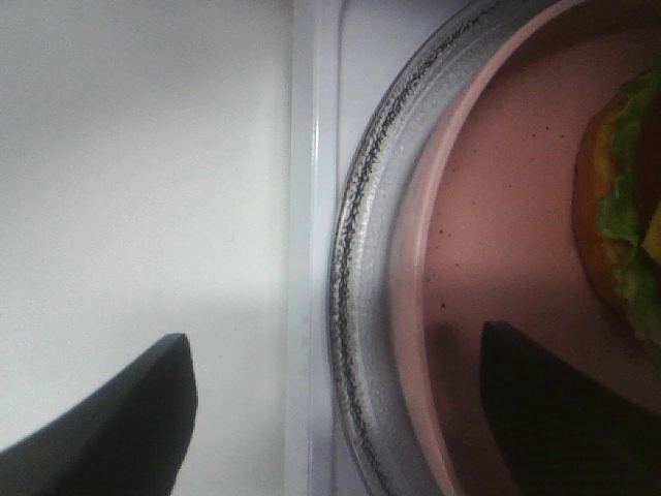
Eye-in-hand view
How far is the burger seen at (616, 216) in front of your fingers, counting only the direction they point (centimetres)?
7.5 cm
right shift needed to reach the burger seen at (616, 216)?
Yes
